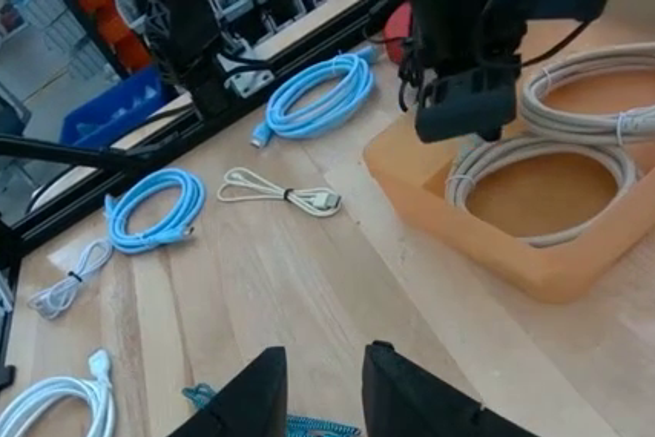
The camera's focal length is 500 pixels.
What advance is still needed to bring the fingertips level with the bin seen at x=579, y=252? Use a full sentence. The gripper's remaining advance to be level with the bin seen at x=579, y=252 is 179 millimeters.
Right or left: which way to slide the gripper toward the bin seen at x=579, y=252? Use a full sentence. With respect to the fingers, the bin seen at x=579, y=252 is located on the right.
